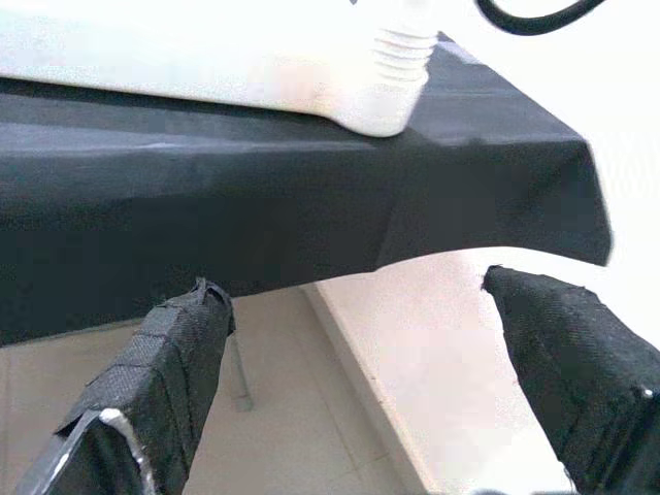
1. How far is point (434,472) from where the picture was taken in cm?
68.5 centimeters
2. Of point (587,434) and point (195,170), is the latter farther from the camera?
Yes
3. Estimate the true distance between point (434,472) and point (391,410). Use cm.
11.9 centimeters
4. Does point (172,301) fall at a range of less than 20 centimeters from the camera?
Yes
